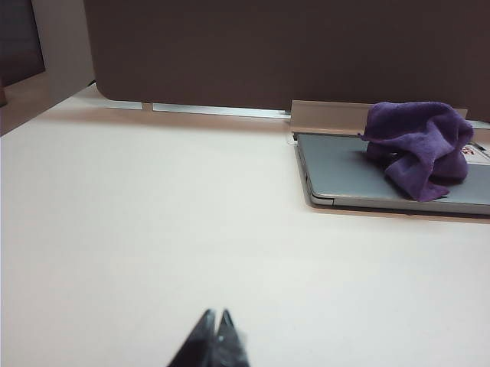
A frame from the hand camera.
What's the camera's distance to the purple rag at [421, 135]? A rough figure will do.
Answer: Depth: 45 cm.
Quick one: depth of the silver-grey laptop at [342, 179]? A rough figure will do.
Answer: 49 cm from the camera.
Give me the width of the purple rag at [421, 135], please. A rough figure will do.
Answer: Probably around 16 cm.
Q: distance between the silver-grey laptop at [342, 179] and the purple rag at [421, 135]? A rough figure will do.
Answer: Close to 11 cm.
